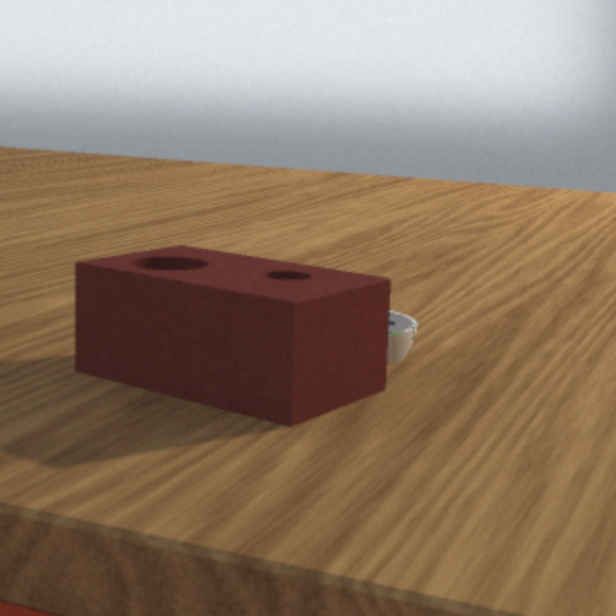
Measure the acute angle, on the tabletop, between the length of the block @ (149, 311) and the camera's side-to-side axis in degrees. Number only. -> 36
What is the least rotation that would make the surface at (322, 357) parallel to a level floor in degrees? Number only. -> 90
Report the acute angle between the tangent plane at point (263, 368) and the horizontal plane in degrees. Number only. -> 90
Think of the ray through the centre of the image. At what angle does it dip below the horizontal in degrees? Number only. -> 12
